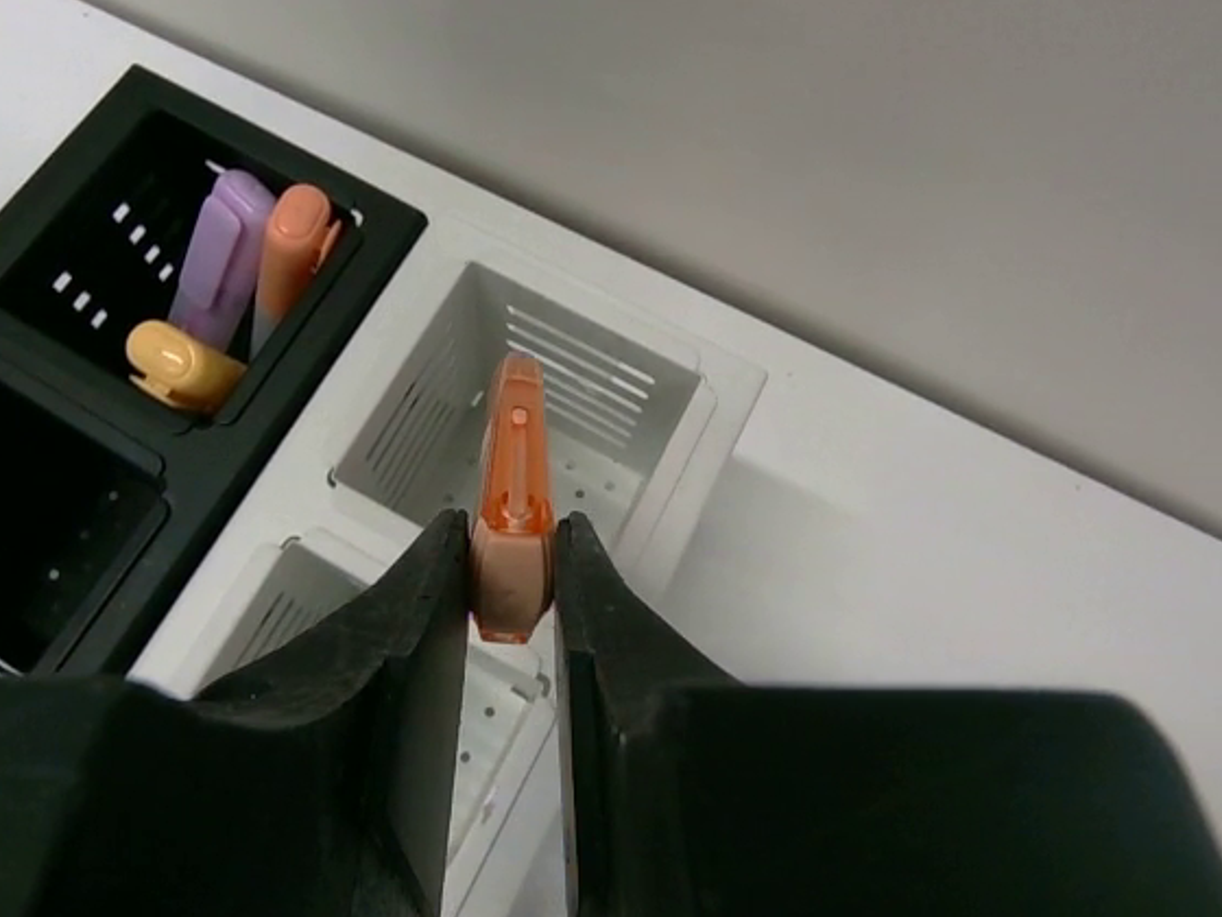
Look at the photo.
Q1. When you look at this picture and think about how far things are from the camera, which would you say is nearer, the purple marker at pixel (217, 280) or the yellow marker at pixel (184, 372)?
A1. the yellow marker

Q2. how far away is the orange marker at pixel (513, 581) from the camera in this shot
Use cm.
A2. approx. 13 centimetres

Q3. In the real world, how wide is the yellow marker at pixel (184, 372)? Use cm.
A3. approx. 2 centimetres

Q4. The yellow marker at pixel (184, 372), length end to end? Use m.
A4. approx. 0.03 metres

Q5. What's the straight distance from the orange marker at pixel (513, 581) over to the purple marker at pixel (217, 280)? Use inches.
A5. approx. 7 inches

